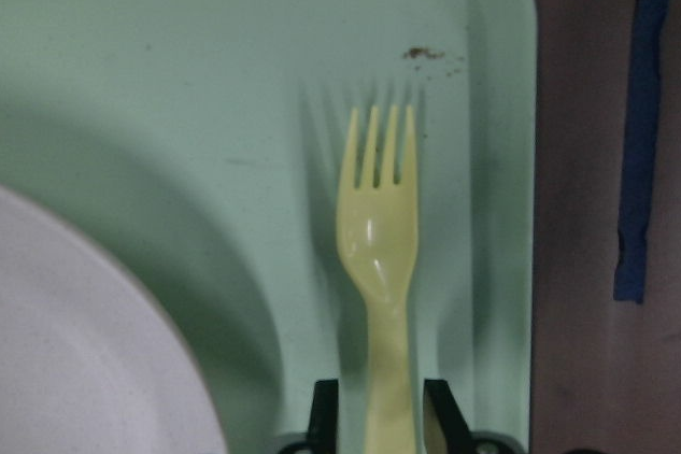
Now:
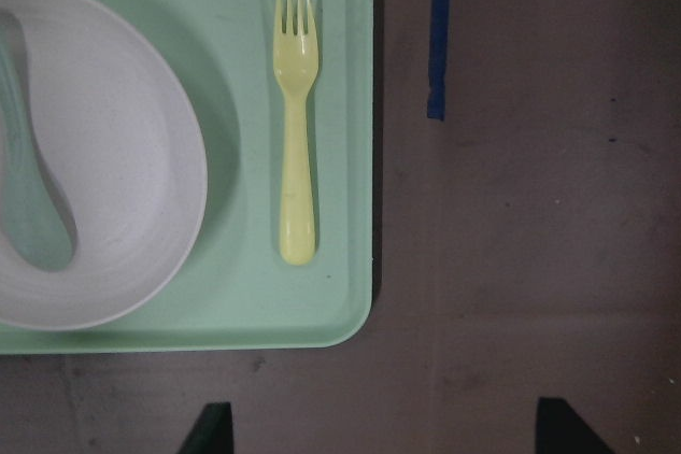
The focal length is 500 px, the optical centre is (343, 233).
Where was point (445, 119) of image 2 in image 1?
[646, 301]
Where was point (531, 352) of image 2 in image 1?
out of view
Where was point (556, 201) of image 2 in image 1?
out of view
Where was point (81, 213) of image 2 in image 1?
out of view
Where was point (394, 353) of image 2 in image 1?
out of view
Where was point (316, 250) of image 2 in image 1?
out of view
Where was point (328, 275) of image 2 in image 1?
out of view
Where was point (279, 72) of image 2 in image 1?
[350, 254]
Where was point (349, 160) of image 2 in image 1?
[476, 382]
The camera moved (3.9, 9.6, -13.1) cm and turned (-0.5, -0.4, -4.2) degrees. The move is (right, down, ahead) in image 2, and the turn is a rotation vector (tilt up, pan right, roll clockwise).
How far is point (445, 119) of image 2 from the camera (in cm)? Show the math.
Same point in image 1: (646, 301)
Lens distortion: small
Without the rotation = (646, 301) rotated by (0.5, 0.4, 4.2) degrees = (645, 319)
Shift in x = 645 - 445 = 200 px
Pixels from centre = 645 - 343 = 302 px
Depth = (focal length × move right - pixels from centre × move ahead) / shift = (500 × 3.9 - 302 × (-13.1)) / 200 = (1950 - (-3956.2)) / 200 = 5906.2 / 200 = 29.5 cm
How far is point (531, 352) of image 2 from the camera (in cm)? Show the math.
Same point in image 1: out of view, so can't triangulate
Depth ≈ 34.3 cm
